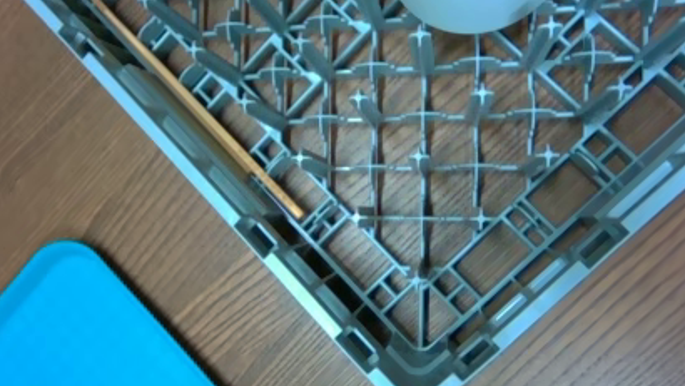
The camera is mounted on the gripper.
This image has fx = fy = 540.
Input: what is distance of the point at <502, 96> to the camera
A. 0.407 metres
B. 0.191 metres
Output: A
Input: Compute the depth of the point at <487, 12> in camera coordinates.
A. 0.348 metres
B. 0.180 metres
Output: A
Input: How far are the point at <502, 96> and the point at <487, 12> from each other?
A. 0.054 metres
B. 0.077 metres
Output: B
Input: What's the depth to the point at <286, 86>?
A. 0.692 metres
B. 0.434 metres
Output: B
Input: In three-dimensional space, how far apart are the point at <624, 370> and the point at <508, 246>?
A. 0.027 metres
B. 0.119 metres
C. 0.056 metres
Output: B
